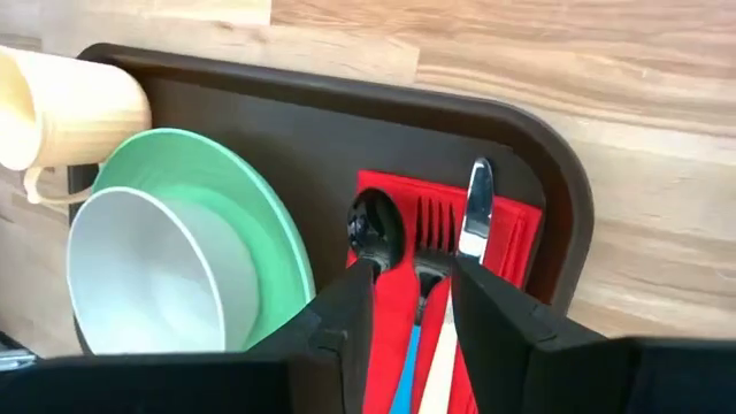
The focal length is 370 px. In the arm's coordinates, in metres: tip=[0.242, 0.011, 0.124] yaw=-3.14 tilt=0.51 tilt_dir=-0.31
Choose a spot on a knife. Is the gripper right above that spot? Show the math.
Knife: at (475, 207)
Going straight down, the gripper lands at: (493, 200)
Offset right in the picture: about -0.010 m
Offset up in the picture: about -0.004 m
Picture right, in the arm's axes = (cos(yaw), sin(yaw)) = (cos(-3.14), sin(-3.14)) = (-1.000, -0.002)
Picture up, in the arm's axes = (-sin(yaw), cos(yaw)) = (0.002, -1.000)
Move = offset right * picture right + offset up * picture up = -0.010 * (-1.000, -0.002) + (-0.004) * (0.002, -1.000) = (0.010, 0.004) m
Target = tip + move = (0.242, 0.011) + (0.010, 0.004) = (0.252, 0.015) m
Length of the move = sqrt(0.010^2 + 0.004^2) = 0.011 m
Lined up (within 0.02 m)? 0.011 < 0.02, so yes
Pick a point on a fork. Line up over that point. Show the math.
Fork: at (430, 224)
Going straight down, the gripper lands at: (493, 200)
Offset right in the picture: about -0.038 m
Offset up in the picture: about -0.018 m
Picture right, in the arm's axes = (cos(yaw), sin(yaw)) = (cos(-3.14), sin(-3.14)) = (-1.000, -0.002)
Picture up, in the arm's axes = (-sin(yaw), cos(yaw)) = (0.002, -1.000)
Move = offset right * picture right + offset up * picture up = -0.038 * (-1.000, -0.002) + (-0.018) * (0.002, -1.000) = (0.038, 0.018) m
Target = tip + move = (0.242, 0.011) + (0.038, 0.018) = (0.280, 0.029) m
Length of the move = sqrt(0.038^2 + 0.018^2) = 0.042 m
Lined up to begin with (within 0.02 m)? 0.042 >= 0.02, so no
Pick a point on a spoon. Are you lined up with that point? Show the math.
Spoon: at (374, 224)
Going straight down, the gripper lands at: (493, 200)
Offset right in the picture: about -0.068 m
Offset up in the picture: about -0.018 m
Picture right, in the arm's axes = (cos(yaw), sin(yaw)) = (cos(-3.14), sin(-3.14)) = (-1.000, -0.002)
Picture up, in the arm's axes = (-sin(yaw), cos(yaw)) = (0.002, -1.000)
Move = offset right * picture right + offset up * picture up = -0.068 * (-1.000, -0.002) + (-0.018) * (0.002, -1.000) = (0.068, 0.018) m
Target = tip + move = (0.242, 0.011) + (0.068, 0.018) = (0.310, 0.029) m
Length of the move = sqrt(0.068^2 + 0.018^2) = 0.070 m
Lined up (within 0.02 m)? 0.070 >= 0.02, so no
